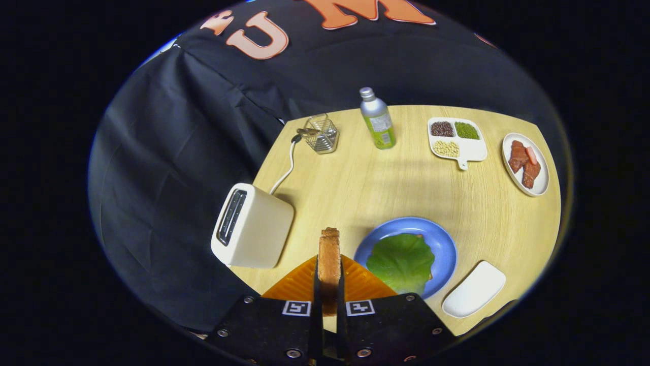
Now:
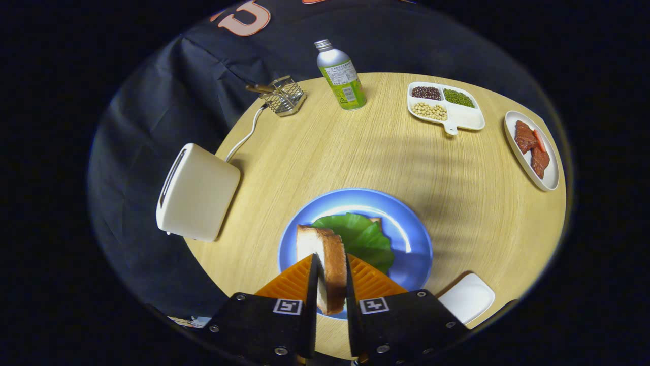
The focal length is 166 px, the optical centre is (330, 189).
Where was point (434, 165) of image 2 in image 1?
[453, 194]
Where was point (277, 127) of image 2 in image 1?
[319, 164]
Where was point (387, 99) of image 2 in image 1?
[412, 137]
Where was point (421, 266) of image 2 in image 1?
[451, 261]
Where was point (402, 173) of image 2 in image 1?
[432, 202]
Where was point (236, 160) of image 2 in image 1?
[282, 195]
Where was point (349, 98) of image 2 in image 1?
[385, 141]
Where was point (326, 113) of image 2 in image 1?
[363, 152]
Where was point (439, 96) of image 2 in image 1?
[452, 132]
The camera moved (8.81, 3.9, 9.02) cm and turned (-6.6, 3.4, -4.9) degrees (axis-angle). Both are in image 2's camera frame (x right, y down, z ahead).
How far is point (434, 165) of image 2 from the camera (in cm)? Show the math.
Same point in image 1: (453, 194)
Lens distortion: too large to triangulate
Depth by eye ≈ 21.1 cm
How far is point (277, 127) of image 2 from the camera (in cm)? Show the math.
Same point in image 1: (319, 164)
Lens distortion: too large to triangulate
Depth by eye ≈ 41.5 cm
